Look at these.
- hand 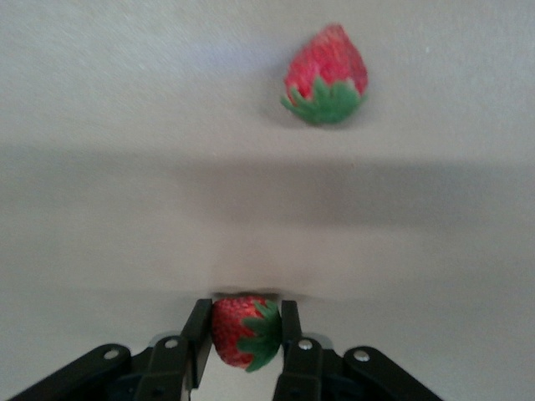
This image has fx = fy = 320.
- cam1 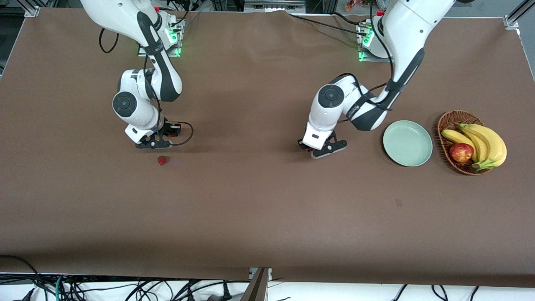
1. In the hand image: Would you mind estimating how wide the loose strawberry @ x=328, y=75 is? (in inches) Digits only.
1.2
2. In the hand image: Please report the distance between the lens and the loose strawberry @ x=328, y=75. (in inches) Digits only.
4.3
